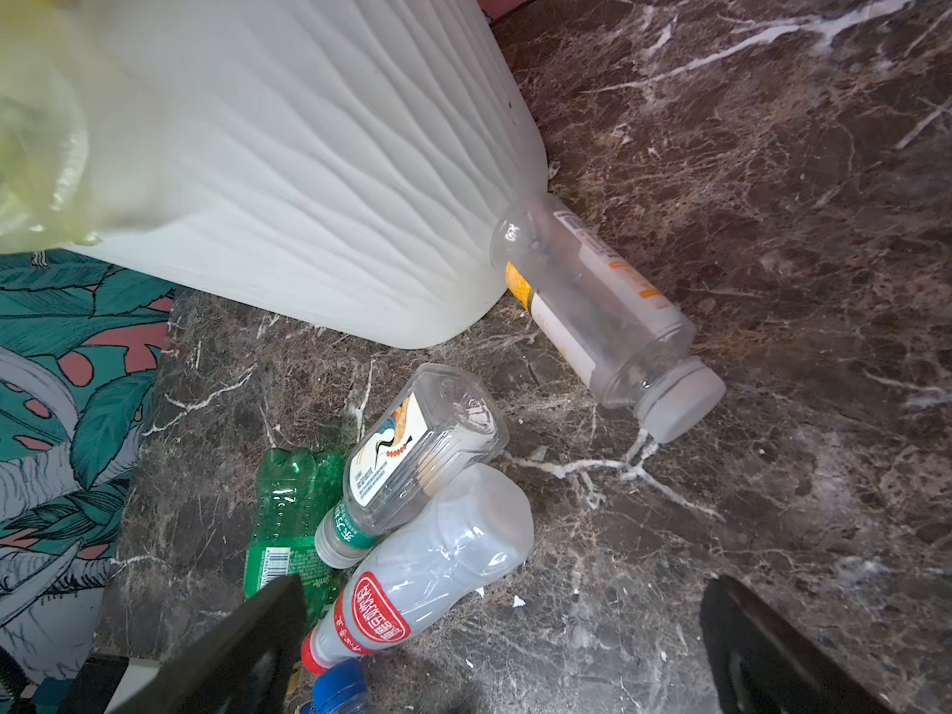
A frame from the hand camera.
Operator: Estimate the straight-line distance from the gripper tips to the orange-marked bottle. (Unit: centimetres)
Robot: 13.6
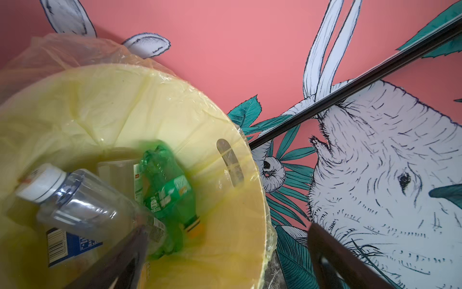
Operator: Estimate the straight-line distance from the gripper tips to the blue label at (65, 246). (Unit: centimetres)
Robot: 22.7
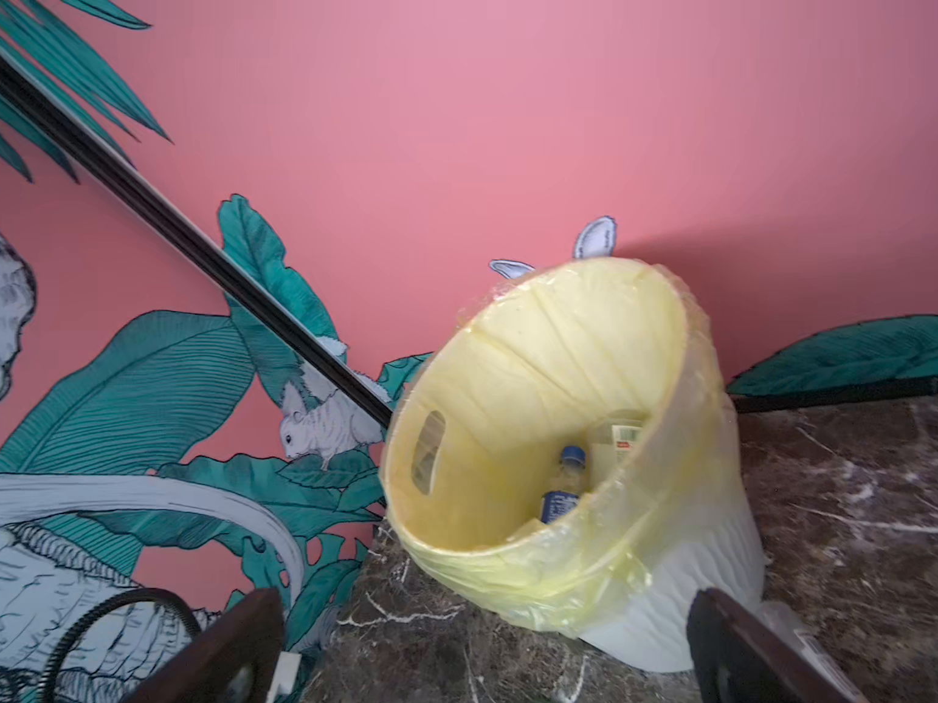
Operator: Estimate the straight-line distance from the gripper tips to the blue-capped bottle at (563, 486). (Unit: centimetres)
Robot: 39.4
